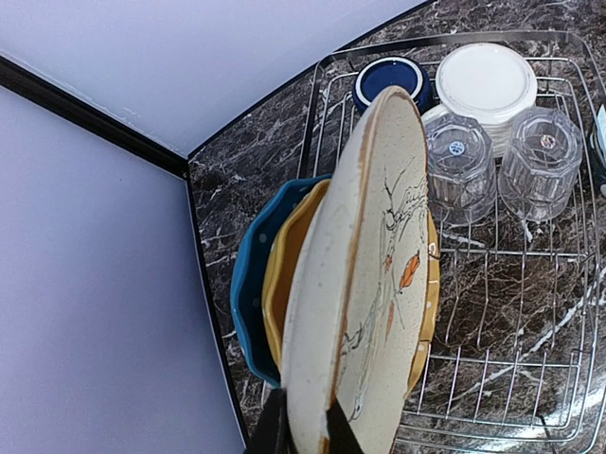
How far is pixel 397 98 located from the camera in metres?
0.112

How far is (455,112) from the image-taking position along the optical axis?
25.7cm

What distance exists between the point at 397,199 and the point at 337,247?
10.9cm

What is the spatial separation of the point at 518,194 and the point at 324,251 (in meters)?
0.264

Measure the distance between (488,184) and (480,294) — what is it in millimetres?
120

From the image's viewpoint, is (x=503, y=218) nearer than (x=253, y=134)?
Yes

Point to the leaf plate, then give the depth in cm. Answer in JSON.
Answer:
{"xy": [374, 274], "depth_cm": 14.0}

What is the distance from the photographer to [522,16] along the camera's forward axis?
0.337 meters

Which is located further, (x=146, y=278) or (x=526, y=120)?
(x=146, y=278)

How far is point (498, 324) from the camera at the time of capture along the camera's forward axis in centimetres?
28.0

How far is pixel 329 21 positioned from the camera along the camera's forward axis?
45.8 centimetres

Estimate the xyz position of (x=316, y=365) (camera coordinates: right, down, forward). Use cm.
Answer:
(0.5, 3.1, 6.8)

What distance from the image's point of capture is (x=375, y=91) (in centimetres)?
30.1

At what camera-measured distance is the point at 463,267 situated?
1.039 feet

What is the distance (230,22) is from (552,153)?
45.3 centimetres

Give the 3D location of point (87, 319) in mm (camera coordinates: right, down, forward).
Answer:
(-254, 112, 332)

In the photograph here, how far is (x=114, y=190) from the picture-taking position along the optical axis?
473mm

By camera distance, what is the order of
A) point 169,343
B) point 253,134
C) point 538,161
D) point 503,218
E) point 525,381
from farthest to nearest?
point 253,134
point 169,343
point 503,218
point 525,381
point 538,161
